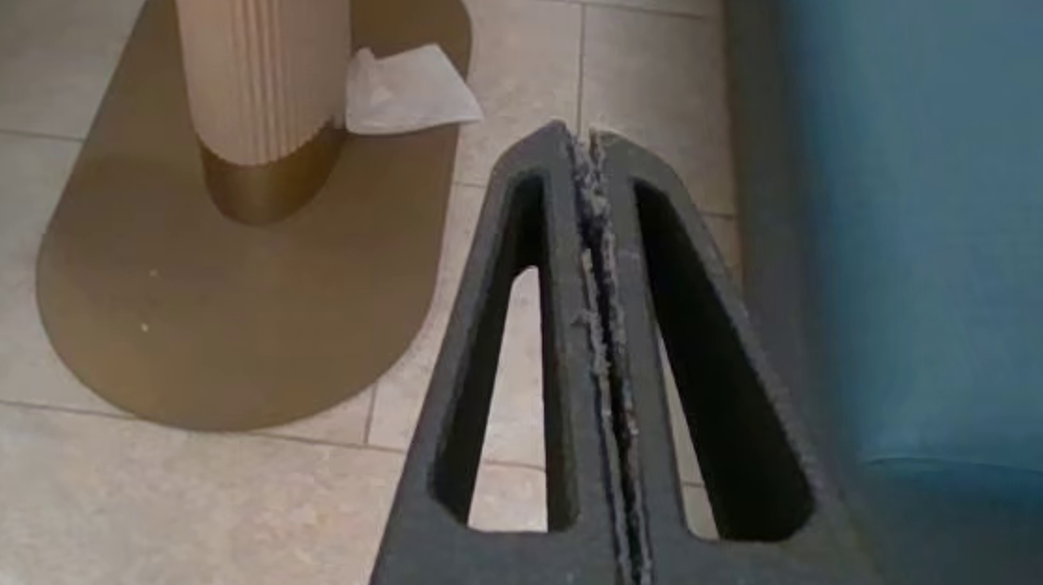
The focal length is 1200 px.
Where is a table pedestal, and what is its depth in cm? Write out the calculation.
Position in the image: (243, 230)
Edge pixels: (81, 154), (445, 213)
Size in pixels = √((445 − 81)² + (213 − 154)²) = 369 px
True size ≈ 38.0 cm
Depth = focal length × true size / size in pixels = 1200 × 38.0 / 369 = 123.6 cm
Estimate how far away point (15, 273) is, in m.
1.127
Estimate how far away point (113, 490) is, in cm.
100.3
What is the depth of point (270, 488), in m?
1.012
